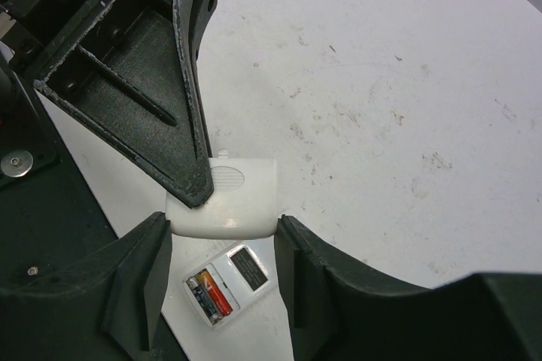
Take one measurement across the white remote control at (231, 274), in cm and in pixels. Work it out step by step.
Actual size ≈ 5.3 cm
Edges: (218, 254), (251, 305)
Size in the image = √((251 - 218)² + (305 - 254)²) = 61 px
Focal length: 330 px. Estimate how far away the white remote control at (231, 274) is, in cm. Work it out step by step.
Distance from the camera = focal length × actual size / size in the image = 330 × 5.3 / 61 = 28.7 cm
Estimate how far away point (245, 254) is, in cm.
30.3
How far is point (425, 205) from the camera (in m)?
0.363
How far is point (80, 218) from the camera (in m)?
0.315
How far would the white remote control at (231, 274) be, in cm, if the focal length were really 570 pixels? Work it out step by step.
Distance from the camera = focal length × actual size / size in the image = 570 × 5.3 / 61 = 49.5 cm
